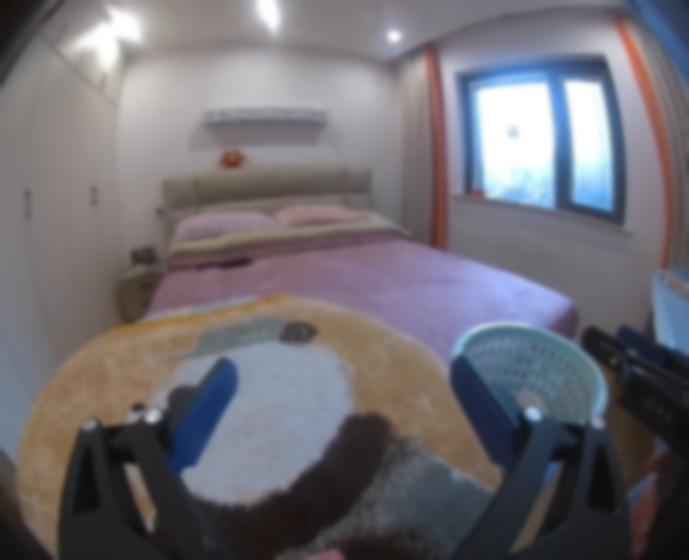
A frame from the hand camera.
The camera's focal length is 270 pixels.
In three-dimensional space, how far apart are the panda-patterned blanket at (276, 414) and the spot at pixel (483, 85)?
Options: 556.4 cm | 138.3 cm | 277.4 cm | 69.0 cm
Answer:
277.4 cm
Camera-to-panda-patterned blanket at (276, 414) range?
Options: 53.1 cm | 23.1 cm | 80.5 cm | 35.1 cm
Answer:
23.1 cm
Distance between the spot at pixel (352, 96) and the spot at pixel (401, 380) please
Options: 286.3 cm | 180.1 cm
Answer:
286.3 cm
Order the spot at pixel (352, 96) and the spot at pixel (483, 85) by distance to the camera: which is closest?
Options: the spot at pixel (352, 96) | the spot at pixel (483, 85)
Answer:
the spot at pixel (483, 85)
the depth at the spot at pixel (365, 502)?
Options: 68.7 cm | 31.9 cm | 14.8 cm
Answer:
14.8 cm
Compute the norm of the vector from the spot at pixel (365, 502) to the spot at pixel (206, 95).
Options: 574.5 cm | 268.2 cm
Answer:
268.2 cm
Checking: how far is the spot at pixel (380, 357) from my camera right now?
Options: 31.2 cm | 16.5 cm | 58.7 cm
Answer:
31.2 cm
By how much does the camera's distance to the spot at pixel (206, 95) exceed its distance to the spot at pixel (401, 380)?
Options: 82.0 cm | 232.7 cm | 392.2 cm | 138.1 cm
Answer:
138.1 cm
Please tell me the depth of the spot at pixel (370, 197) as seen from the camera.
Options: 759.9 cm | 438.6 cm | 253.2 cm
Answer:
253.2 cm
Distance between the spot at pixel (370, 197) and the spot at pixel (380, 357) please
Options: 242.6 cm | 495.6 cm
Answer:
242.6 cm
